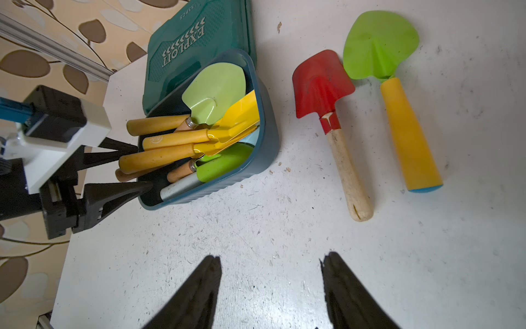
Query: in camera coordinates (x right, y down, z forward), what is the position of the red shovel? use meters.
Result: (0.064, -0.084, 0.215)
